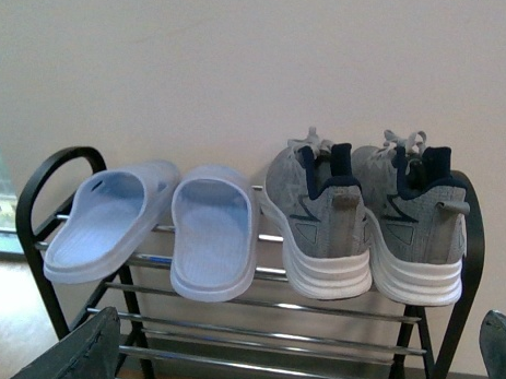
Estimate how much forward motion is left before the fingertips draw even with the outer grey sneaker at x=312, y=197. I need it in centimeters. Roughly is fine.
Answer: 26 centimeters.
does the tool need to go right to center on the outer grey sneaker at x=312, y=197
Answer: Yes
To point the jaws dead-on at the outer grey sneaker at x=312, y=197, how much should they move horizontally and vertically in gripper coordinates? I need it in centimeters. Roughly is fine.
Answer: Right 3 centimeters and down 10 centimeters.
